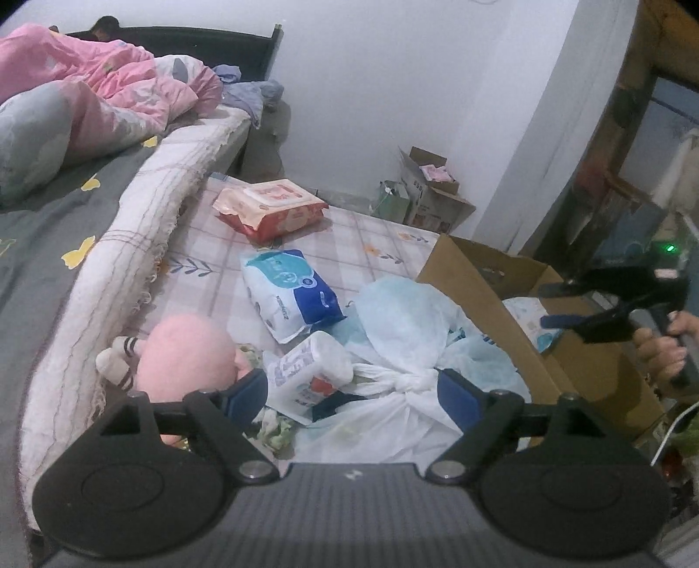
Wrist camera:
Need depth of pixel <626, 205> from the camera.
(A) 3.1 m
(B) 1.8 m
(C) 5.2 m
(B)
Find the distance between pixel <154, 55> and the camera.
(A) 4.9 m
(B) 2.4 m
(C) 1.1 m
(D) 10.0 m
(C)
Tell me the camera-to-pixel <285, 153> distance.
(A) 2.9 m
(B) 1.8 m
(B)
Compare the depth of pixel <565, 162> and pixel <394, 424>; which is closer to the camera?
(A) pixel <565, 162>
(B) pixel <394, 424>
(B)
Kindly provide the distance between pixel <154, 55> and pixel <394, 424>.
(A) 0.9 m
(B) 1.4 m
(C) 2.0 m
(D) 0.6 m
(C)
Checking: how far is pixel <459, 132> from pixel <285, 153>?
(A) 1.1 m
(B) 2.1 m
(A)
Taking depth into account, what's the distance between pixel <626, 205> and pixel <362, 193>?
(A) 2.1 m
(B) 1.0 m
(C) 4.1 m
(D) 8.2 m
(A)
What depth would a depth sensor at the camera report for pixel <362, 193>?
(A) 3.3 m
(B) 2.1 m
(B)
